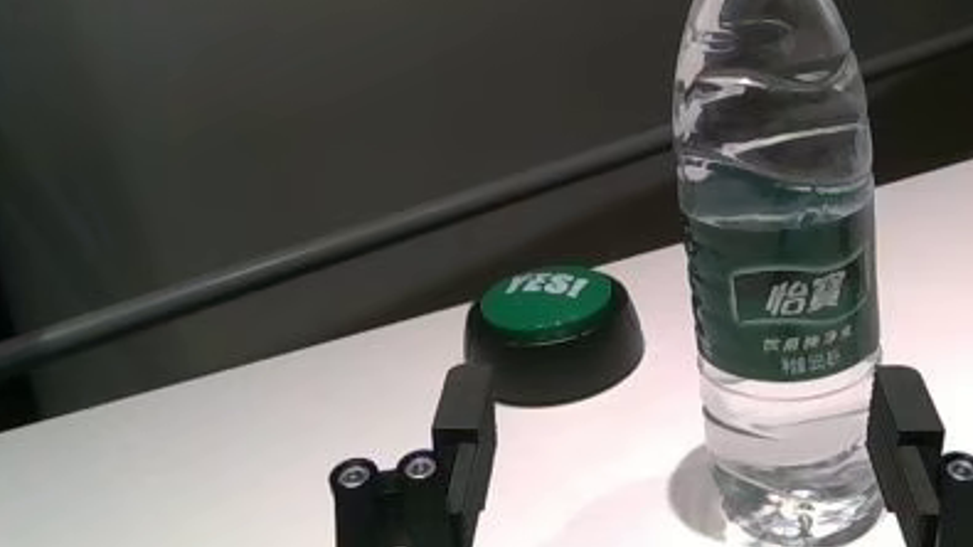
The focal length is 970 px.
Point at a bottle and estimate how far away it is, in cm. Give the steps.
Position in the image: (769, 89)
Endpoints: (685, 216), (869, 202)
Span in the image = sqrt((869 - 685)^2 + (216 - 202)^2) = 185 px
Real span ≈ 5.9 cm
Depth = focal length * real span / span in the image = 970 * 5.9 / 185 = 30.9 cm
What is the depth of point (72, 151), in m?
0.798
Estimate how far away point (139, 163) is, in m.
0.826
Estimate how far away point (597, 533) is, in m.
0.347
